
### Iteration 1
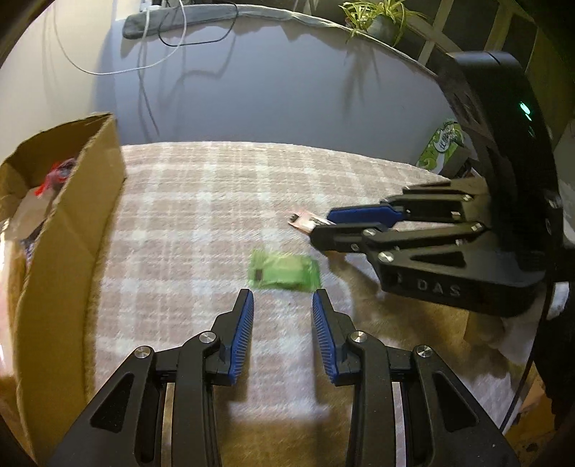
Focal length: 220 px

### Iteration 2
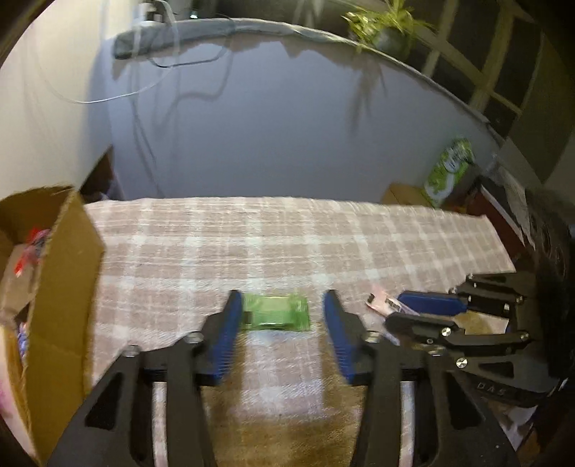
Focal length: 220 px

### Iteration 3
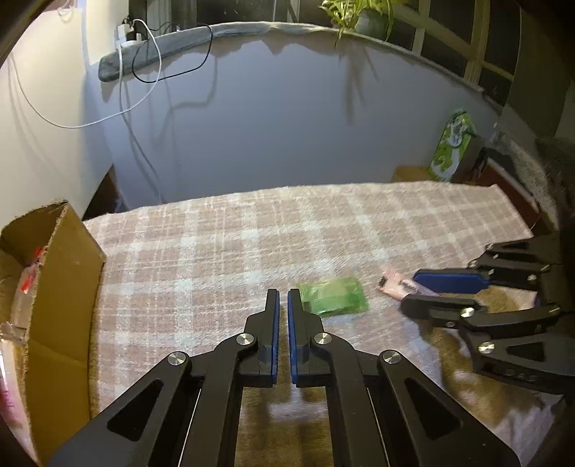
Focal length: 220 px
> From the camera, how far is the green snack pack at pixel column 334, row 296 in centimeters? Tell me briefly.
13.6 cm from the camera.
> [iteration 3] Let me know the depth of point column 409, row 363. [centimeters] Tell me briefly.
Maybe 6.0 cm.
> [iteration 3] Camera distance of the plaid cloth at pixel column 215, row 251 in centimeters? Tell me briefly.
15.9 cm from the camera.
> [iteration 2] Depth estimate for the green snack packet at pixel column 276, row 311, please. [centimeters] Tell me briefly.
I'd estimate 14.3 cm.
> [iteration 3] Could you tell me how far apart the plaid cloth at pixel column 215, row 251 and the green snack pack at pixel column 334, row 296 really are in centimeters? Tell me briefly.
Roughly 9.0 cm.
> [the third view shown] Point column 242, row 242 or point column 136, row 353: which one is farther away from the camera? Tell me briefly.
Point column 242, row 242 is further.
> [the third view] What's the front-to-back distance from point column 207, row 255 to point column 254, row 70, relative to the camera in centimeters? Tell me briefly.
Point column 254, row 70 is 26.0 cm farther back.
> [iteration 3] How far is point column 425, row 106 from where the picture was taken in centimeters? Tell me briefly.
Looks like 53.3 cm.
